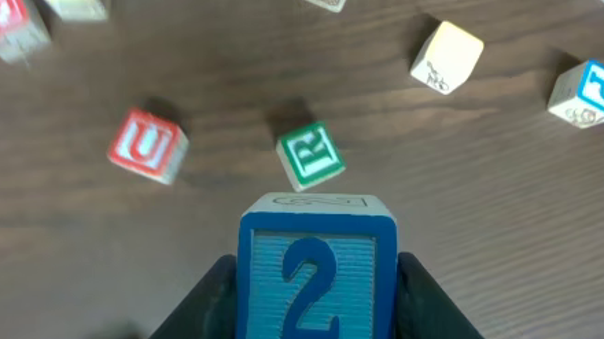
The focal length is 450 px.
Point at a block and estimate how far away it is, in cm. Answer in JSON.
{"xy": [317, 269], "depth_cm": 8.1}
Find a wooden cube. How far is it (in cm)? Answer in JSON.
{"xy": [6, 25], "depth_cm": 24.6}
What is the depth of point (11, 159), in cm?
25.8
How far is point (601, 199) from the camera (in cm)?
29.3
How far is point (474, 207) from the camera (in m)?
0.282
